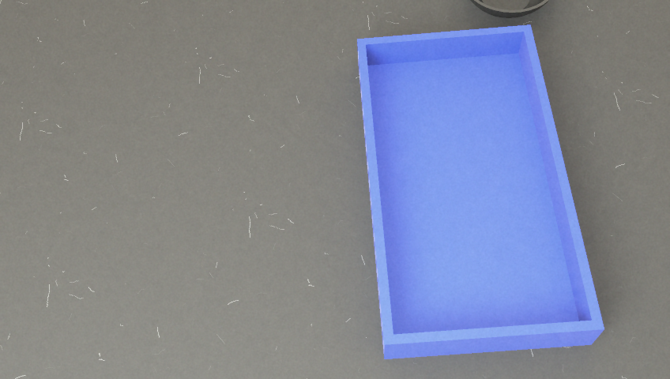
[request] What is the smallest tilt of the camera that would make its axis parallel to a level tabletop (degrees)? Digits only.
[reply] 61
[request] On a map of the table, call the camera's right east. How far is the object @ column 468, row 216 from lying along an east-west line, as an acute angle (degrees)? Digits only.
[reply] 87
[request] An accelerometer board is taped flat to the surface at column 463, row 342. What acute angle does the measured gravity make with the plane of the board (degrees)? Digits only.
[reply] 2
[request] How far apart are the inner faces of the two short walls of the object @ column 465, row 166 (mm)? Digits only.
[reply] 274
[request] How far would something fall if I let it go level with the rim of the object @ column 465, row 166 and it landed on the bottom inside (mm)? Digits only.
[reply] 31
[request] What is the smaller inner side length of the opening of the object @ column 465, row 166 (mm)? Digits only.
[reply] 145
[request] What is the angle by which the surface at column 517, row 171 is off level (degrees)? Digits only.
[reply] 0
